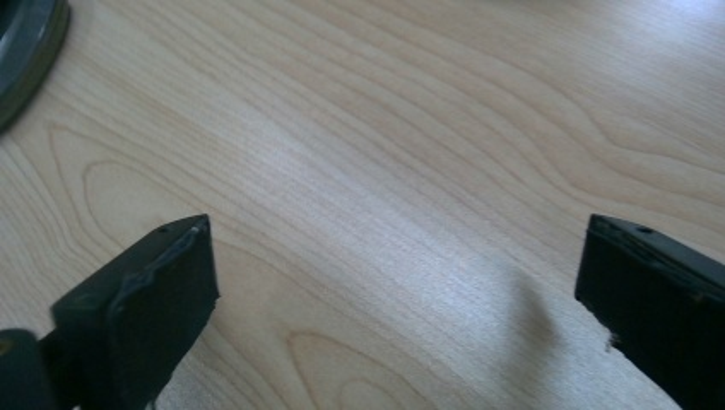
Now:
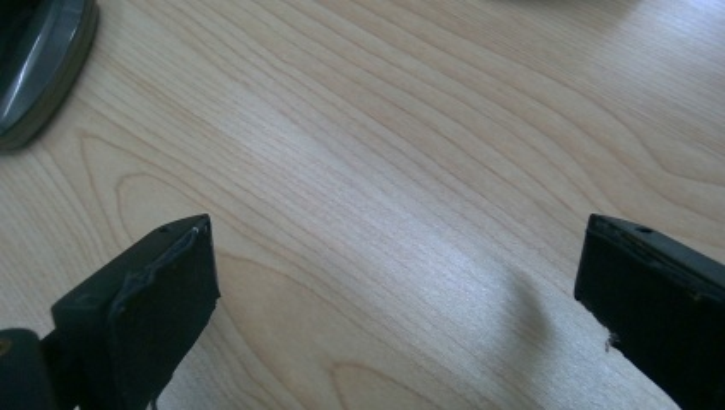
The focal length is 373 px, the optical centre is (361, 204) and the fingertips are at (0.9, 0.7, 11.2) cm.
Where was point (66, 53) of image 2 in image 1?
[34, 50]
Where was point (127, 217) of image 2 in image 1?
[93, 202]
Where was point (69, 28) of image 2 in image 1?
[37, 27]
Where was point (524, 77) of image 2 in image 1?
[508, 76]
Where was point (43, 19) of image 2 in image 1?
[10, 20]
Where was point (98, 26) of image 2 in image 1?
[69, 25]
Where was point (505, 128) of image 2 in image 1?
[494, 130]
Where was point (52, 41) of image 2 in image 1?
[19, 40]
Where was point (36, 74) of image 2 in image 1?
[3, 70]
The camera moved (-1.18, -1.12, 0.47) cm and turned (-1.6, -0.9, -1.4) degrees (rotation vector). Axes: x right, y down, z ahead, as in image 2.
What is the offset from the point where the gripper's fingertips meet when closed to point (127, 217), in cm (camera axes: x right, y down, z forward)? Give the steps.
Same point in image 1: (93, 202)
Lens distortion: small
Without the rotation = (93, 202) rotated by (1.6, 0.9, 1.4) degrees = (102, 185)
Disparity in y = 185 - 217 = -32 px
Pixels from centre = 185 - 204 = -19 px
Depth = (focal length * move down - pixels from centre * move ahead) / disparity = (373 * (-1.12) - (-19) * 0.47) / (-32) = (-417.76 - (-8.93)) / (-32) = -408.83 / (-32) = 12.8 cm
Right of the camera = (x - centre x) * depth / focal length = (127 - 361) * 12.8 / 373 = -8.0 cm
Down from the camera = (y - centre y) * depth / focal length = (217 - 204) * 12.8 / 373 = 0.4 cm
Offset = (right, down, depth) - fingertips = (-8.0, 0.4, 12.8) - (0.9, 0.7, 11.2) = (-8.9, -0.3, 1.6) cm
Would the fingertips close on that exact spot? no
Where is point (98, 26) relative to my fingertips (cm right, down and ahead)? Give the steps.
Same point in image 1: (69, 25)
Lens distortion: small
Without the rotation = (69, 25) rotated by (1.6, 0.9, 1.4) degrees = (79, 7)
Disparity in x = 79 - 98 = -19 px
Pixels from centre = 79 - 361 = -282 px
Depth = (focal length * move right - pixels from centre * move ahead) / disparity = (373 * (-1.18) - (-282) * 0.47) / (-19) = (-440.14 - (-132.54)) / (-19) = -307.6 / (-19) = 16.2 cm
Right of the camera ~ -11.6 cm
Down from the camera ~ -7.8 cm
Offset = (right, down, depth) - fingertips = (-11.6, -7.8, 16.2) - (0.9, 0.7, 11.2) = (-12.5, -8.5, 5.0) cm
Would the fingertips close on that exact spot? no
